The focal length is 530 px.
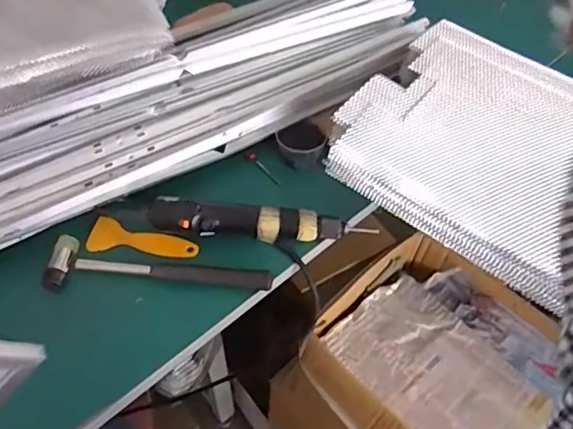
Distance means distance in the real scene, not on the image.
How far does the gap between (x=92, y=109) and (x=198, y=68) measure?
0.14 meters

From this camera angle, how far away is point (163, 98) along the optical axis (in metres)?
0.65

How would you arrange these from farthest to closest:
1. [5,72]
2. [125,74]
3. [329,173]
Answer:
[329,173]
[125,74]
[5,72]

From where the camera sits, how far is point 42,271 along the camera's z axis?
0.58 m

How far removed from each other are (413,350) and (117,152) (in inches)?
18.12

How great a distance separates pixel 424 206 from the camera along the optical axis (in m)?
0.64

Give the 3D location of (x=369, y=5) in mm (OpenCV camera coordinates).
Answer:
(116, -294, 768)

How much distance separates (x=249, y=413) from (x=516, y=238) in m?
0.80

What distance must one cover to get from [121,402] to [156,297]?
11.8cm

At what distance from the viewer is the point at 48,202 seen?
584 mm

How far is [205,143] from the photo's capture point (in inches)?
25.45

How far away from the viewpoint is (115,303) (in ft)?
1.91

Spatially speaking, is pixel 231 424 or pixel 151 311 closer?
pixel 151 311

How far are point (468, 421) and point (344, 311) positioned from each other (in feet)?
0.69

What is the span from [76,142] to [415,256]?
0.51 meters

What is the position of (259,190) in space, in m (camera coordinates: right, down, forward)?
(-0.035, -0.030, 0.686)

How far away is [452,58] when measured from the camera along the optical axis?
677 mm

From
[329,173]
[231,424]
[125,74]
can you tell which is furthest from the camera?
[231,424]

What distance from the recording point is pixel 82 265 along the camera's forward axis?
23.24 inches

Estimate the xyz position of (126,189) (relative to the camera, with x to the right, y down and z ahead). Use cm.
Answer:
(-18.6, -2.9, 61.8)

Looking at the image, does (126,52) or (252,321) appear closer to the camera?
(126,52)

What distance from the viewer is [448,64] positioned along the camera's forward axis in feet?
2.19

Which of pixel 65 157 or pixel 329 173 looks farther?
pixel 329 173
